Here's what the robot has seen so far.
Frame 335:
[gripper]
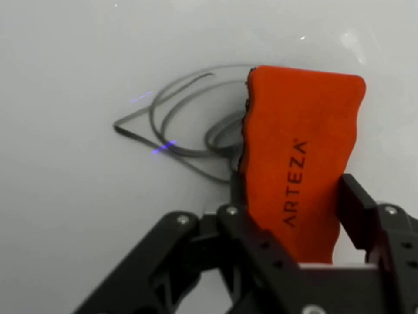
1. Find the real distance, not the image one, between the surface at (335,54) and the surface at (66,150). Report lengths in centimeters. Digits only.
18.5
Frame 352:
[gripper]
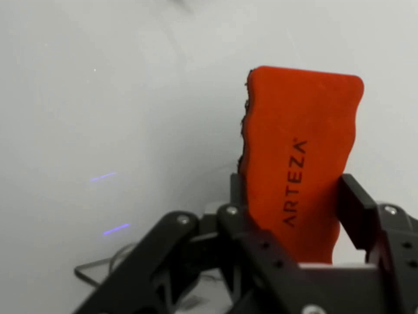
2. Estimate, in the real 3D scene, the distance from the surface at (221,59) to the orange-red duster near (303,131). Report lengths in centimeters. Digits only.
11.7
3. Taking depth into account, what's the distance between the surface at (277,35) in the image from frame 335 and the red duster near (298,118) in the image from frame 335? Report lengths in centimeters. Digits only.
6.6
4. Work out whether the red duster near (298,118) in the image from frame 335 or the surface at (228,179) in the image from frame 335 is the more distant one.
surface at (228,179) in the image from frame 335
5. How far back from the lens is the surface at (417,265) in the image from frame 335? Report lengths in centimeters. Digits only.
8.4
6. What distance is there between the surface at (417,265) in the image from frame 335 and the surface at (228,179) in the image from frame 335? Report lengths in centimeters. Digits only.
13.6
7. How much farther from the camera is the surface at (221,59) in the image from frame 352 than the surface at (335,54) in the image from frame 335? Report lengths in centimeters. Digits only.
5.8
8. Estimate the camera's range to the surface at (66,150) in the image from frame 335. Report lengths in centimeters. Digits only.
22.6
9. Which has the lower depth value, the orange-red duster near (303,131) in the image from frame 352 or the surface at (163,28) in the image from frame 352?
orange-red duster near (303,131) in the image from frame 352
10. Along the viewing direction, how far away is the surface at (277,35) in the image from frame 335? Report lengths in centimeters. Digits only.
18.7
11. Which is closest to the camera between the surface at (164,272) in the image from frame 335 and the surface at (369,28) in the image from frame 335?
surface at (164,272) in the image from frame 335
